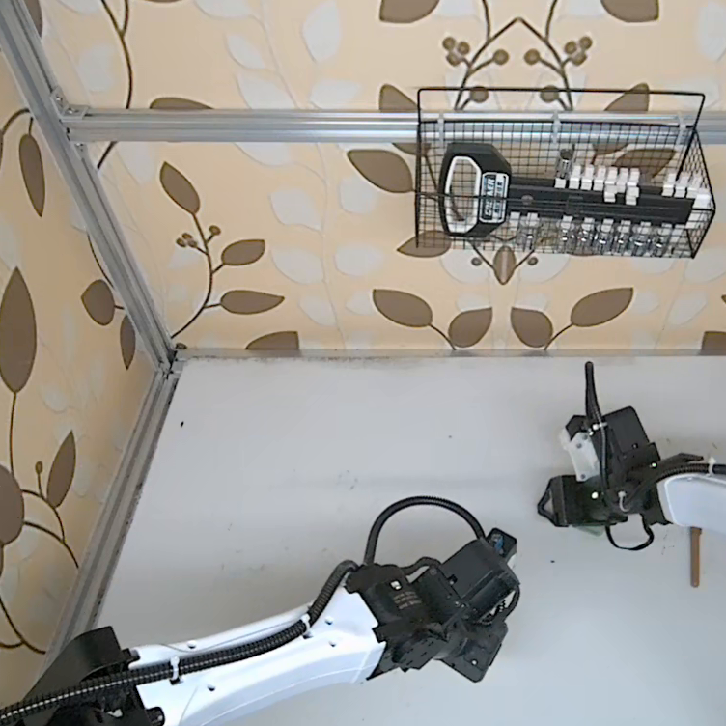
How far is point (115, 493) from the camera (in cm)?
110.9
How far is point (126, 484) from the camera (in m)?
1.116
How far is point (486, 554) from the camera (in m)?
0.623
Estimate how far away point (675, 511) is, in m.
0.734
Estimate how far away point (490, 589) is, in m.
0.633
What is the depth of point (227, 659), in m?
0.468
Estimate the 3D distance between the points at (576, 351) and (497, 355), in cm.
14.0
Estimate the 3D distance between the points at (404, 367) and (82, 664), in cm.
82.6
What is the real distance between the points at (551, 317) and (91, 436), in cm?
74.5
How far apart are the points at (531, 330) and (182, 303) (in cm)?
59.1
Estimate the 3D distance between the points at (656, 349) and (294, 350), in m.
0.641
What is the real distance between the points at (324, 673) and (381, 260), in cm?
73.6
